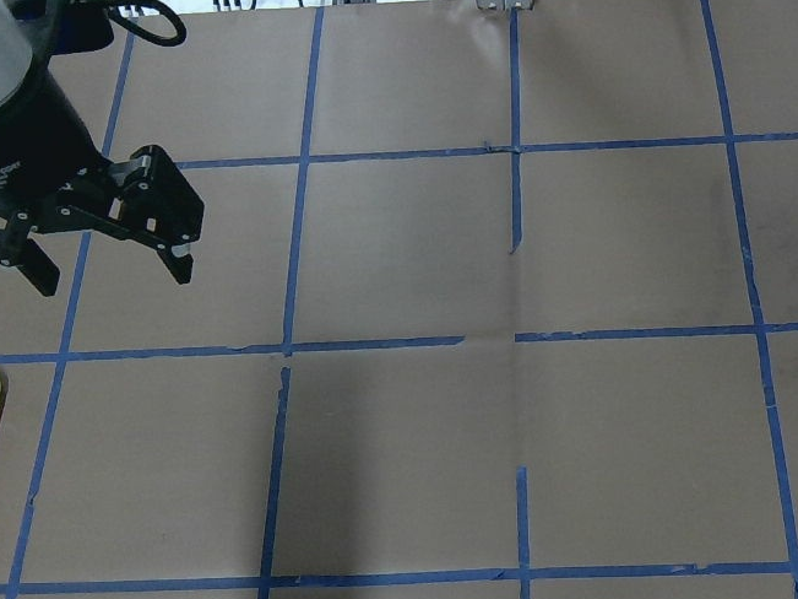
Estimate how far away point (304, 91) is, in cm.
103.7
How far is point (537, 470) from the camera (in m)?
0.825
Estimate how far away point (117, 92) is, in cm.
104.6
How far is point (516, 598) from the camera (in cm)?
77.4
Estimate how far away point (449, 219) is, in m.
0.949
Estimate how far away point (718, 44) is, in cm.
103.1
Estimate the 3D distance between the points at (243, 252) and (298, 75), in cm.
24.9
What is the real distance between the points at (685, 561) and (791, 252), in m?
0.351
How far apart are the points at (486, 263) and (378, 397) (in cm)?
18.5
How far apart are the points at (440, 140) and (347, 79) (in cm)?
15.2
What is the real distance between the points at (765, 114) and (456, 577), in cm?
62.2
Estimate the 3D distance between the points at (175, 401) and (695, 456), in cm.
52.4
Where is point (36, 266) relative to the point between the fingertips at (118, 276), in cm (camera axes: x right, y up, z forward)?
-4.5, 0.5, -1.9
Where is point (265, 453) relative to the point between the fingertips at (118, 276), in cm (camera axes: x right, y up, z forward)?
2.3, -15.1, 27.3
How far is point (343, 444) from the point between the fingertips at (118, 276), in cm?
32.3
